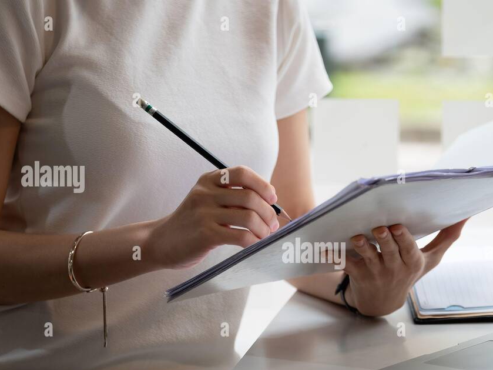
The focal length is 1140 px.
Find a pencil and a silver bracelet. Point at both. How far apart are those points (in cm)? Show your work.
Pencil: at (195, 145), depth ≈ 100.7 cm
Silver bracelet: at (79, 285), depth ≈ 102.3 cm
Offset across the image ≈ 16.3 cm
Depth offset = 102.3 - 100.7 = 1.6 cm
Distance = sqrt(offset across the image^2 + depth offset^2) = sqrt(16.3^2 + 1.6^2) = 16.4 cm
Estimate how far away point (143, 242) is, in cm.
98.2
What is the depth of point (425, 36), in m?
1.86
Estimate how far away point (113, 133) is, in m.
1.07
